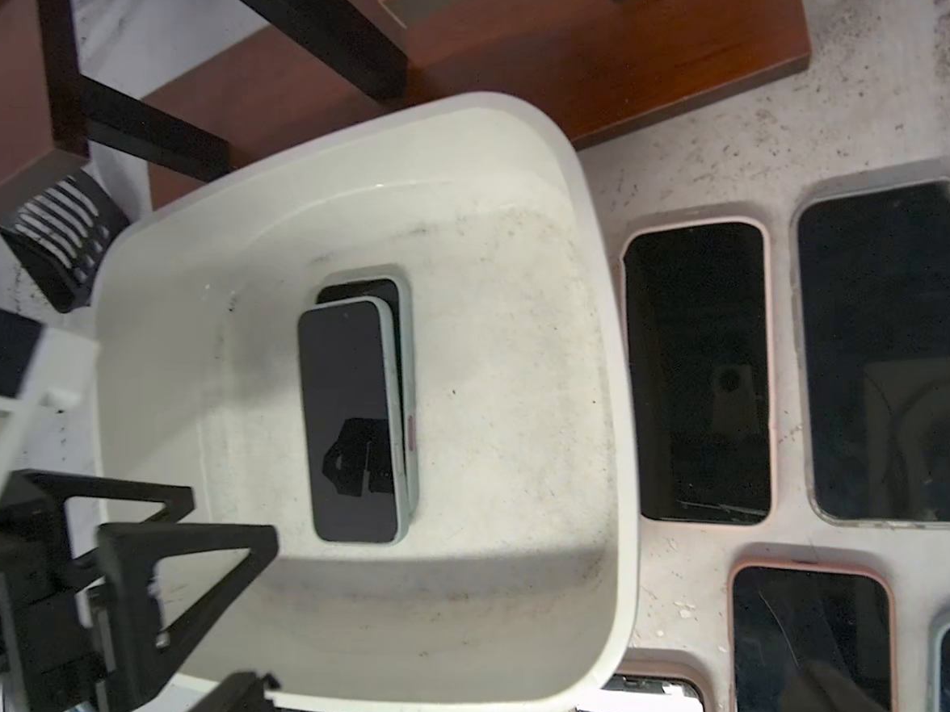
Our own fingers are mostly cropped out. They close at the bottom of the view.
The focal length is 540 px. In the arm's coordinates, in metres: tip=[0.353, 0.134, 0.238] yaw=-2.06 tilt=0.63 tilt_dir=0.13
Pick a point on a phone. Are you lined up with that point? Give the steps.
Phone: at (696, 306)
Where the gripper would land, going straight down: (683, 507)
Error right in the image ≈ 0.008 m
Error up in the image ≈ 0.100 m
Image right, in the arm's axes = (cos(yaw), sin(yaw)) = (cos(-2.06), sin(-2.06)) = (-0.470, -0.883)
Image up, in the arm's axes = (-sin(yaw), cos(yaw)) = (0.883, -0.470)
Move = error right * image right + error up * image up = 0.008 * (-0.470, -0.883) + 0.100 * (0.883, -0.470) = (0.085, -0.054) m
New position = tip + move = (0.353, 0.134) + (0.085, -0.054) = (0.438, 0.080) m
Distance to move = sqrt(0.085^2 + (-0.054)^2) = 0.101 m
Lined up (within 0.02 m)? 0.101 >= 0.02, so no
